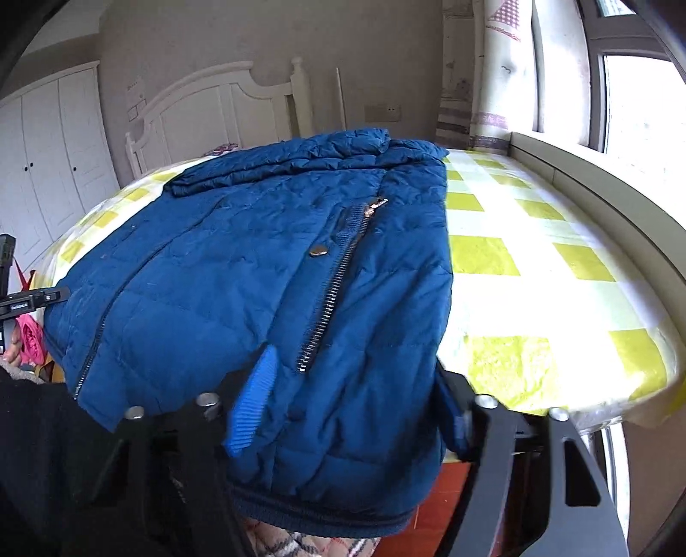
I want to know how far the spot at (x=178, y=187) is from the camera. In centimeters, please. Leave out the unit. 39.5
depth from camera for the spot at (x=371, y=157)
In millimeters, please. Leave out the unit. 326
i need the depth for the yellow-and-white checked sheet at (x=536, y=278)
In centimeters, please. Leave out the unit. 15.6
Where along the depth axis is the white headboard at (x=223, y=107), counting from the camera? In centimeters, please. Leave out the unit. 116.3
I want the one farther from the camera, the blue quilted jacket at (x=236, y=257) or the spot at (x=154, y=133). spot at (x=154, y=133)
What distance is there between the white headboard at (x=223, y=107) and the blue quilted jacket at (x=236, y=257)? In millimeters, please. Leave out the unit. 1552
